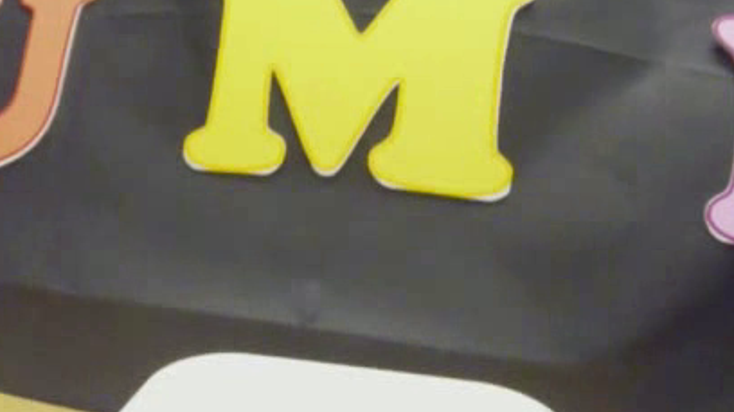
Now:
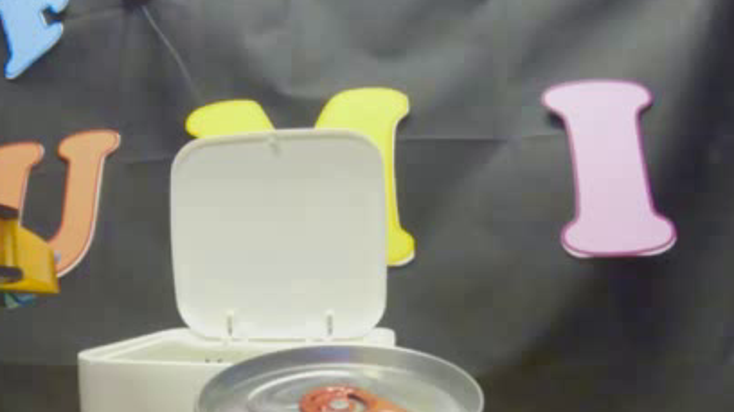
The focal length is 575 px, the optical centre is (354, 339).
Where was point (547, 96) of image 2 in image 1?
[719, 25]
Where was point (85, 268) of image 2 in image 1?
[44, 150]
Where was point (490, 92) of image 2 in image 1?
[643, 0]
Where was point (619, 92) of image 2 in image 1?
out of view
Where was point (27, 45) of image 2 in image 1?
out of view
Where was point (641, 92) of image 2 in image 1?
out of view
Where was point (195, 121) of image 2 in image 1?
out of view
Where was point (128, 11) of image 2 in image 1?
out of view
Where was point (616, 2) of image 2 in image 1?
out of view
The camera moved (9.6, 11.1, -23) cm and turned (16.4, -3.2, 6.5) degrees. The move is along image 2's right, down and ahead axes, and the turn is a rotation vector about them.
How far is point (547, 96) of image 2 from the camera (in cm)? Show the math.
Same point in image 1: (719, 25)
Lens distortion: too large to triangulate
Estimated depth ≈ 74.2 cm
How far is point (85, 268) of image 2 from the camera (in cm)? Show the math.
Same point in image 1: (44, 150)
Lens distortion: too large to triangulate
Estimated depth ≈ 87.8 cm
